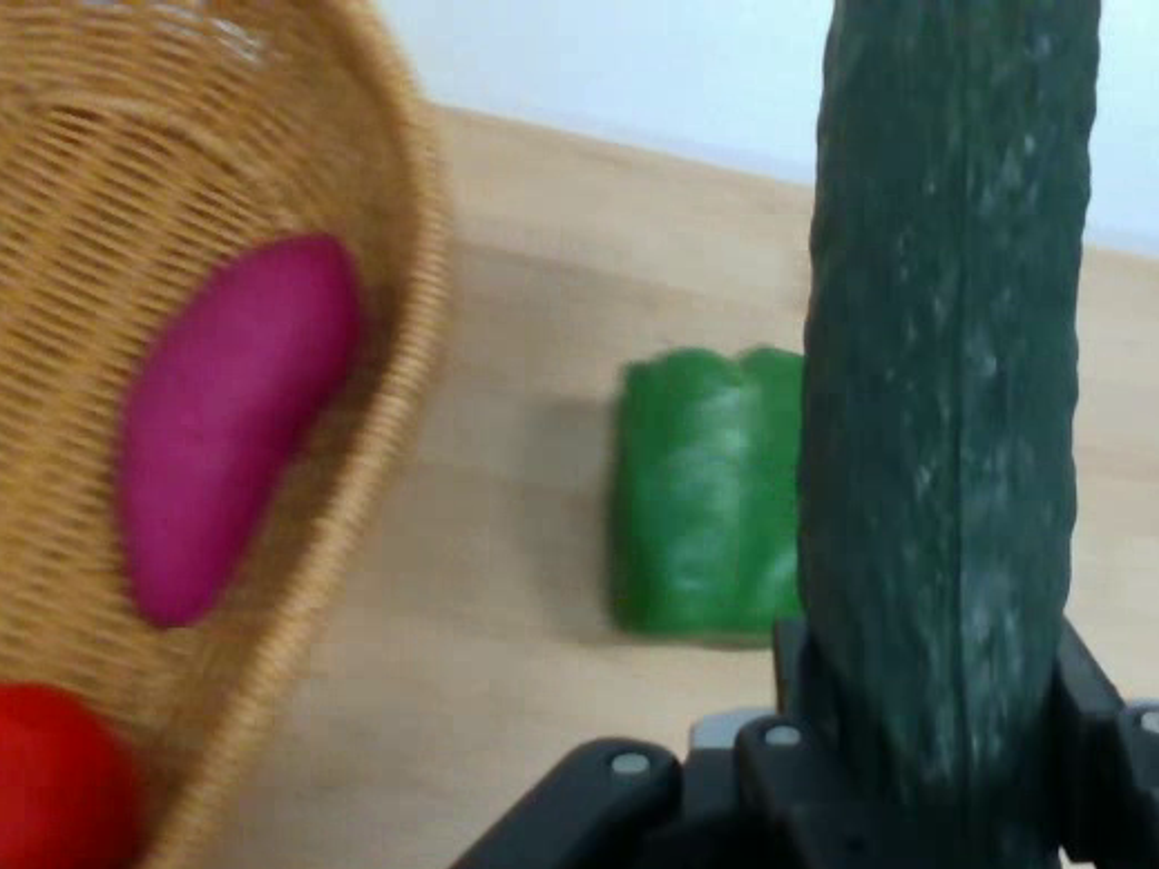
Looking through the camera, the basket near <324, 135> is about 41.2 centimeters away.
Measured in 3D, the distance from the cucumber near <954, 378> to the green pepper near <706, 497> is 19.3 centimeters.
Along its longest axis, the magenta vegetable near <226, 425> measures 10.8 centimeters.
